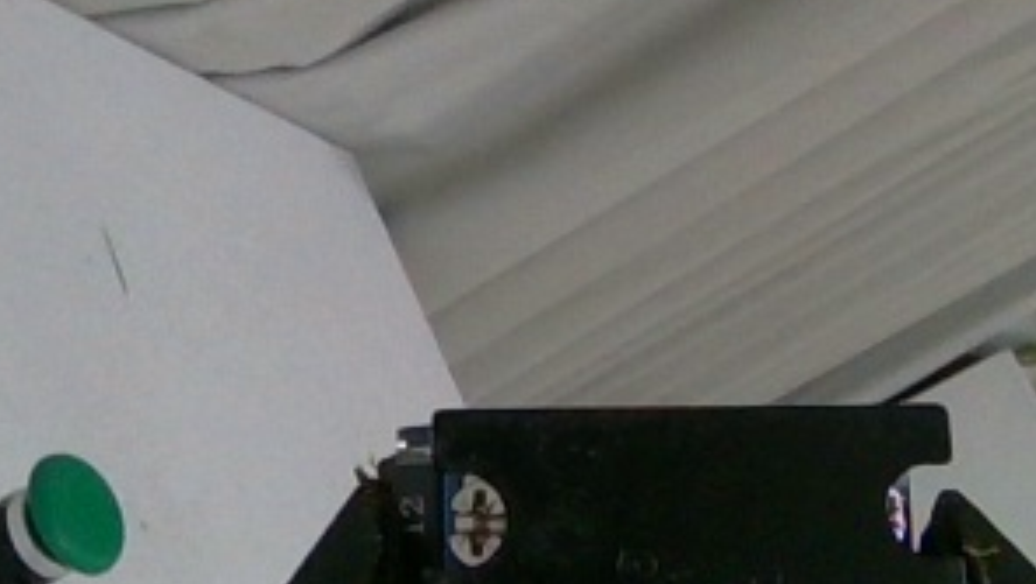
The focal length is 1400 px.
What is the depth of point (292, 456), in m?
0.728
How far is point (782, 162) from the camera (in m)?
1.204
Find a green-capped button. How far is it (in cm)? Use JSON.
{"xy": [71, 501], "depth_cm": 41.9}
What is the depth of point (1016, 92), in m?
1.315
